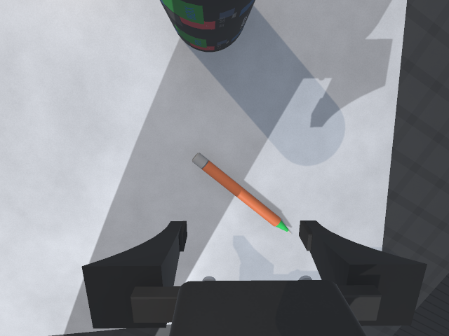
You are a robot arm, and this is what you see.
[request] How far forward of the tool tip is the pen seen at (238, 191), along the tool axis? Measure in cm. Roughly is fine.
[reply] 6 centimetres from the fingertips.
